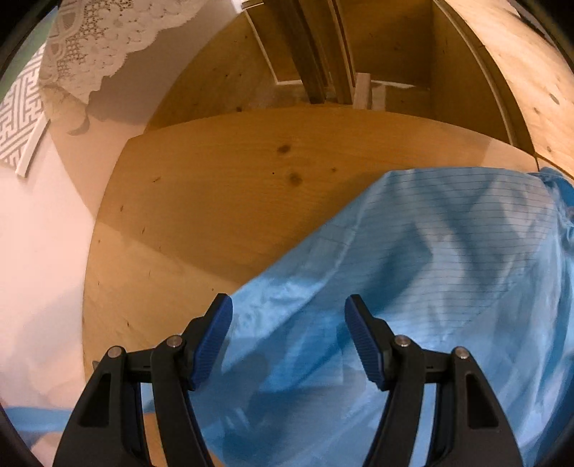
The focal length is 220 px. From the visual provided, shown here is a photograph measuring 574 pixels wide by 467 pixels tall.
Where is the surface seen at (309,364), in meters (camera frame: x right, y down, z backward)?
(0.015, 0.093, -0.146)

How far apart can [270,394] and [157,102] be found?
561mm

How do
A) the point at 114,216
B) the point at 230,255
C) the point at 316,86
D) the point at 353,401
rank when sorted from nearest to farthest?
the point at 353,401, the point at 230,255, the point at 114,216, the point at 316,86

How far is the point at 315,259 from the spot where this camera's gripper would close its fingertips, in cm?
4.3

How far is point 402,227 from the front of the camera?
0.464 feet

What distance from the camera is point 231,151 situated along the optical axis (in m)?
0.213

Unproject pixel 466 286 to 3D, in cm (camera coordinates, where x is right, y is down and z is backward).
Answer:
(12.7, 3.4, -11.7)

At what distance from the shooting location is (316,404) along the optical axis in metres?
0.135

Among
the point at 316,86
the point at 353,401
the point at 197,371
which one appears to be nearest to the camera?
the point at 197,371

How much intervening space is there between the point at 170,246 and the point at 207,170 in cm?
9.3

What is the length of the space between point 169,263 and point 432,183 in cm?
26.0

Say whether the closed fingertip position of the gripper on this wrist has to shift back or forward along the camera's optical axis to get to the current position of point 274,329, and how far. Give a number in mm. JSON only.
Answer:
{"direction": "forward", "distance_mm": 30}

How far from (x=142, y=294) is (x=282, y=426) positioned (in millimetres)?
217

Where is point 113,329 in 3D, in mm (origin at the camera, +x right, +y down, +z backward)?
(-274, 141, -240)

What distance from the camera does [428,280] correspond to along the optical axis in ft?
0.423

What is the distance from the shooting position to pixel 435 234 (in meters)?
0.132

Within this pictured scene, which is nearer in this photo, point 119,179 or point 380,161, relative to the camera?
point 380,161

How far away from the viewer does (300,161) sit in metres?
0.183

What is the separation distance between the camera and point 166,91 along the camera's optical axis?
1.216 feet

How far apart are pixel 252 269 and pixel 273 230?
37mm

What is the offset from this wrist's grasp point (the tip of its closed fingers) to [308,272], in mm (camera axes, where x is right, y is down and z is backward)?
(13, -11, -32)

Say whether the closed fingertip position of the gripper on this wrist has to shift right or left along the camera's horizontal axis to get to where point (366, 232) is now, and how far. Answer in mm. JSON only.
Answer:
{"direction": "right", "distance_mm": 54}

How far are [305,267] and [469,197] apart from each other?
14.1cm

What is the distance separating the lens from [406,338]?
0.072 meters

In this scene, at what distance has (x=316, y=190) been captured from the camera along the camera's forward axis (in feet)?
0.563

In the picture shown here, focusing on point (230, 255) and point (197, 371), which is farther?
point (230, 255)

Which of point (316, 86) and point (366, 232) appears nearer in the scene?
point (366, 232)
